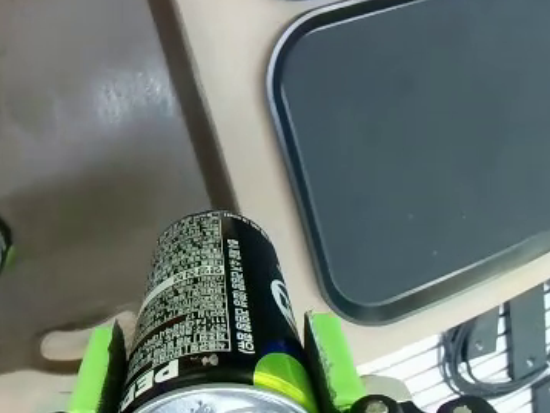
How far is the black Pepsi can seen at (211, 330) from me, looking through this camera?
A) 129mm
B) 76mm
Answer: A)
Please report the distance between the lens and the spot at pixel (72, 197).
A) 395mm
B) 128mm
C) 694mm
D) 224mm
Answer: A)
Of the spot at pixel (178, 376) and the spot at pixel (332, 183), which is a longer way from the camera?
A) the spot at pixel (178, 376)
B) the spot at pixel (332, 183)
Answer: B)
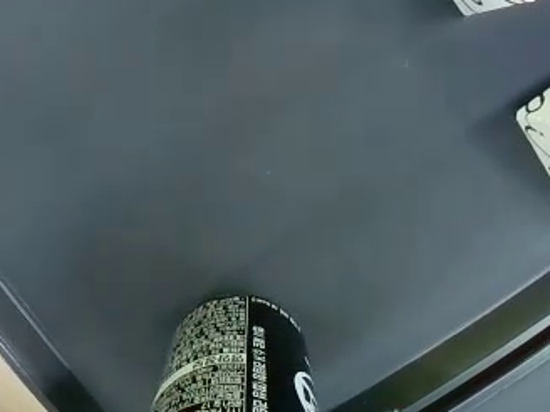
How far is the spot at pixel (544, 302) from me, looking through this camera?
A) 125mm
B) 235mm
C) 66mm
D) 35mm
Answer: B)
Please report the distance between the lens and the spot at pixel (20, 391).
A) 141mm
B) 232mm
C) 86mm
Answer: B)
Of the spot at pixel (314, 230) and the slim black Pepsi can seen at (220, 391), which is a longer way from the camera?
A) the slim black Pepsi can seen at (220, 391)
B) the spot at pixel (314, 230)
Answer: B)
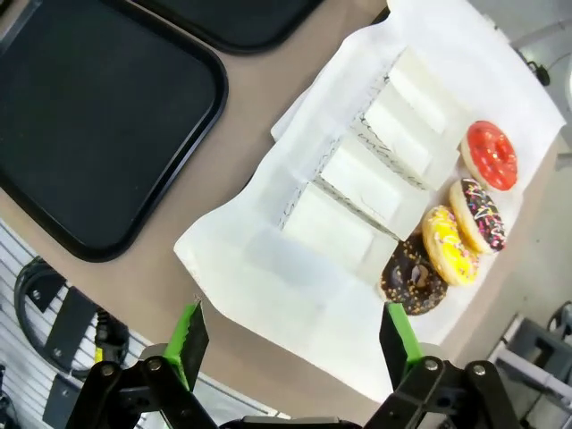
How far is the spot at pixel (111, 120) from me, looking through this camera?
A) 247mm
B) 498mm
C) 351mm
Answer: A)
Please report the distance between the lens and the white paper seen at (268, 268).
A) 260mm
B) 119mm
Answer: A)
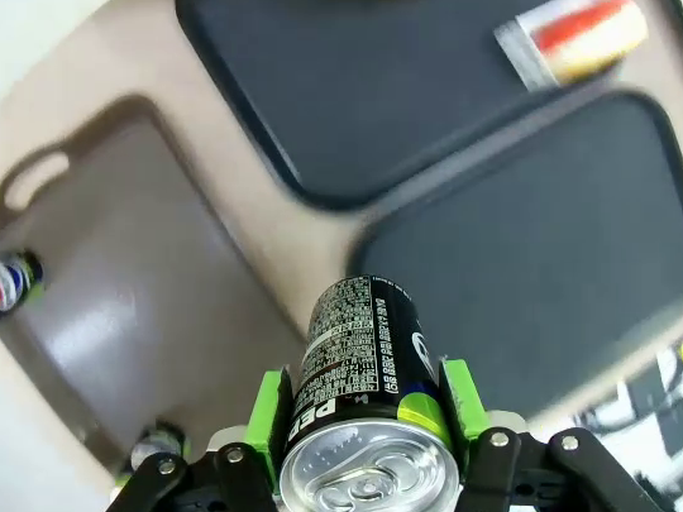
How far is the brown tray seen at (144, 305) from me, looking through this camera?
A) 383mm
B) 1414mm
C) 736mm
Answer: A)
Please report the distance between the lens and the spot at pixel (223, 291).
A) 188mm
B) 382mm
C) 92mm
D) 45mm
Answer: B)
